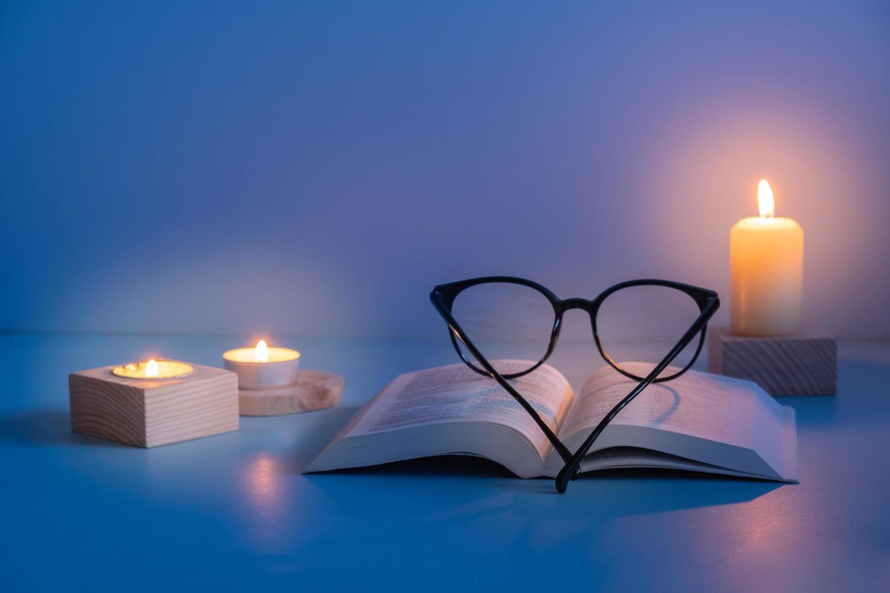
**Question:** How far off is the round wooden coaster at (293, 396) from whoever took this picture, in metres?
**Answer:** Looks like 0.68 metres.

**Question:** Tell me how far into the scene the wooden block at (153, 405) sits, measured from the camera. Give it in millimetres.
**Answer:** Around 621 millimetres.

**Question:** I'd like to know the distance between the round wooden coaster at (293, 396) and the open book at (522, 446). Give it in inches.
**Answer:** Looks like 6 inches.

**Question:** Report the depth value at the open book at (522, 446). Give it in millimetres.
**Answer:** Estimated at 571 millimetres.

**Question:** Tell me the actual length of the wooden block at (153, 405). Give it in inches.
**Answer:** My estimate is 3 inches.

